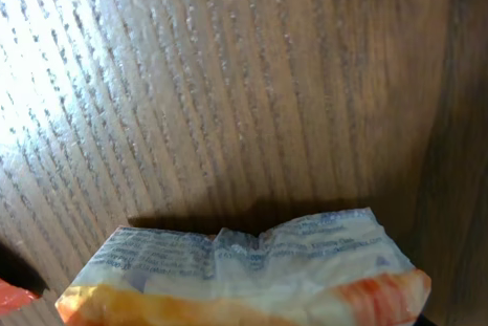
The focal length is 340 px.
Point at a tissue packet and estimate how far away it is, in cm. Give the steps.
Pixel: (296, 298)
Opposite edges: (67, 289), (429, 289)
Apparent span = 429 - 67 = 362 px
Actual span ≈ 6.9 cm
Depth = focal length * actual span / apparent span = 340 * 6.9 / 362 = 6.5 cm
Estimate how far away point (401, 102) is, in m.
0.071
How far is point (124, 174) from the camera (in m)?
0.079
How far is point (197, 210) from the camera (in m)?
0.083
